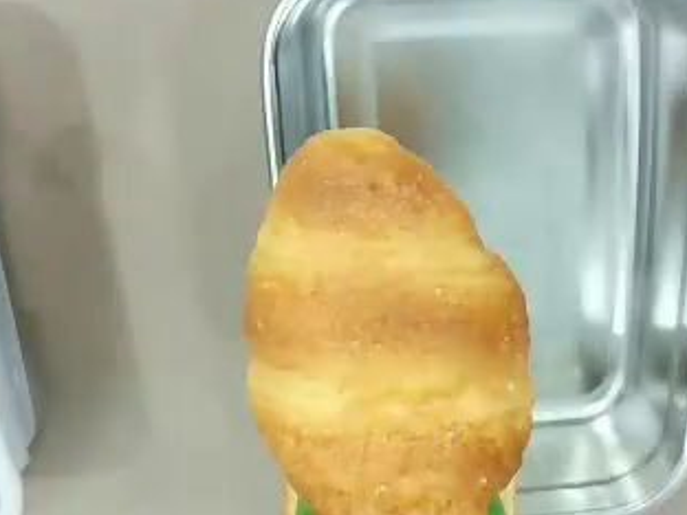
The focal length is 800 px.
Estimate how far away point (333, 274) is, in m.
0.11
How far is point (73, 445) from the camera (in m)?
0.31
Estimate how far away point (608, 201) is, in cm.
27.3
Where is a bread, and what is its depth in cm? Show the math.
Position in the image: (386, 324)
Edge pixels: (275, 454), (526, 438)
Size in pixels = √((526 - 275)² + (454 - 438)²) = 252 px
Actual size ≈ 3.7 cm
Depth = focal length × actual size / size in pixels = 800 × 3.7 / 252 = 11.7 cm
